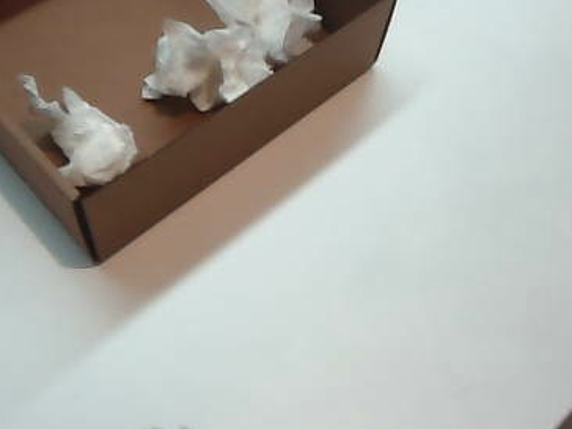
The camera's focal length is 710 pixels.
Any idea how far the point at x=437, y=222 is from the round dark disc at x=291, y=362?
Not in view.

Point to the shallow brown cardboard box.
x=139, y=32

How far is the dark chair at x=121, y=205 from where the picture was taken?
Dark chair not found.

